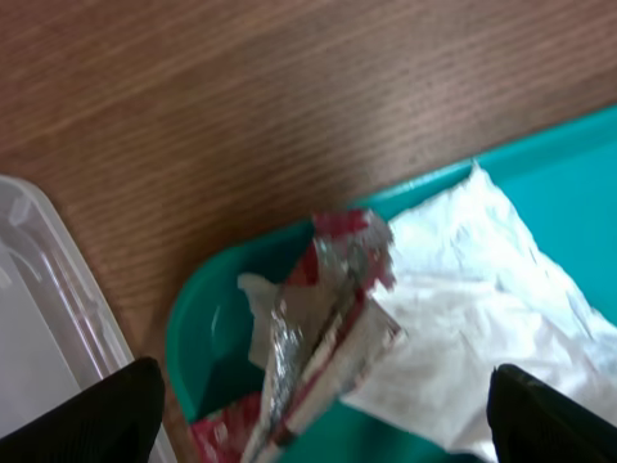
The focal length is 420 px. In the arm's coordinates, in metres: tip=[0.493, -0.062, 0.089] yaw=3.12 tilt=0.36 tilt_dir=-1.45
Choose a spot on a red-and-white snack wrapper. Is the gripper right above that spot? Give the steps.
Red-and-white snack wrapper: at (327, 320)
Spot straight below the gripper: (328, 345)
Gap right in the image ~ 0.000 m
Gap up in the image ~ 0.005 m
Image right, in the arm's axes = (cos(yaw), sin(yaw)) = (cos(3.12), sin(3.12)) = (-1.000, 0.022)
Image up, in the arm's axes = (-sin(yaw), cos(yaw)) = (-0.022, -1.000)
Move = gap right * image right + gap up * image up = 0.000 * (-1.000, 0.022) + 0.005 * (-0.022, -1.000) = (0.000, -0.005) m
New position = tip + move = (0.493, -0.062) + (0.000, -0.005) = (0.493, -0.067) m
Length of the move = sqrt(0.000**2 + (-0.005)**2) = 0.005 m
Lined up (within 0.02 m)? 0.005 < 0.02, so yes
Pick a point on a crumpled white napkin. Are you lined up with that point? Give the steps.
Crumpled white napkin: at (495, 320)
Spot straight below the gripper: (328, 345)
Gap right in the image ~ 0.063 m
Gap up in the image ~ -0.008 m (measured in the arm's xy plane; from this camera angle, the point appears above the landing spot)
Image right, in the arm's axes = (cos(yaw), sin(yaw)) = (cos(3.12), sin(3.12)) = (-1.000, 0.022)
Image up, in the arm's axes = (-sin(yaw), cos(yaw)) = (-0.022, -1.000)
Move = gap right * image right + gap up * image up = 0.063 * (-1.000, 0.022) + (-0.008) * (-0.022, -1.000) = (-0.063, 0.009) m
New position = tip + move = (0.493, -0.062) + (-0.063, 0.009) = (0.430, -0.053) m
Length of the move = sqrt((-0.063)**2 + 0.009**2) = 0.064 m
Lined up (within 0.02 m)? 0.064 >= 0.02, so no
